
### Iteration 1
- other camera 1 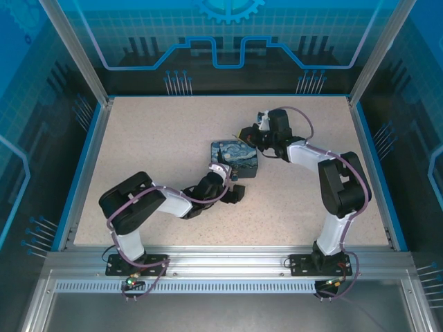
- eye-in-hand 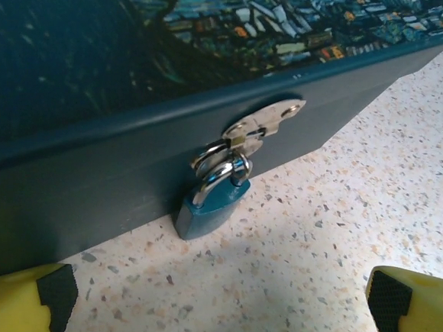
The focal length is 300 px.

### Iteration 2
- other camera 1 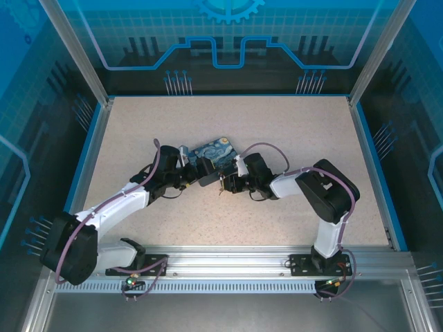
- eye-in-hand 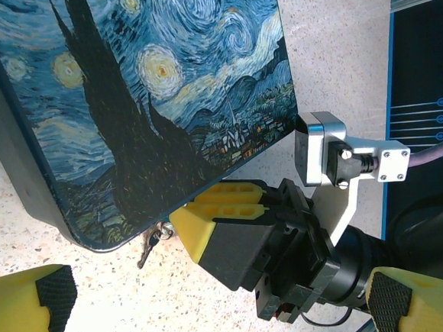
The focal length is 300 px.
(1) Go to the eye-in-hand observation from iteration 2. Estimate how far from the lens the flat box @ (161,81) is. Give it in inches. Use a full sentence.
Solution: The flat box @ (161,81) sits 5.2 in from the camera.
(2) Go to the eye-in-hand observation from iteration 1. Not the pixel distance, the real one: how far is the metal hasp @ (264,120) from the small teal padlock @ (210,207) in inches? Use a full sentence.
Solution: The segment joining the metal hasp @ (264,120) and the small teal padlock @ (210,207) has a length of 1.5 in.
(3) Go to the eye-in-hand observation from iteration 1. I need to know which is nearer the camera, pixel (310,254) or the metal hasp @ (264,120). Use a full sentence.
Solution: In the depth comparison of pixel (310,254) and the metal hasp @ (264,120), the closer one is the metal hasp @ (264,120).
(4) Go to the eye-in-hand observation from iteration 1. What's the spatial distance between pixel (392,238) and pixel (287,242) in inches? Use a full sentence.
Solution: Pixel (287,242) lies at a distance from pixel (392,238) of about 2.3 in.
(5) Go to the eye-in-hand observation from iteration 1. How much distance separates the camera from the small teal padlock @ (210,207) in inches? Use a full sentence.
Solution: Measured from the camera, the small teal padlock @ (210,207) is 3.7 in away.
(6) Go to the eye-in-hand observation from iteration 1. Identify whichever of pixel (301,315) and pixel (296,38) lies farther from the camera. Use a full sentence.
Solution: Between pixel (301,315) and pixel (296,38), the greater distance from the camera belongs to pixel (301,315).
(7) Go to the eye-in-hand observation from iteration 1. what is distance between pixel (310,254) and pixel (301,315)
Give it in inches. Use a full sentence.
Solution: From pixel (310,254) to pixel (301,315) it is 1.0 in.
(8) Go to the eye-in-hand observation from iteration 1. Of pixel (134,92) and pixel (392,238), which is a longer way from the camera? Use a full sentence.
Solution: Of pixel (134,92) and pixel (392,238), the more remote from the camera is pixel (392,238).
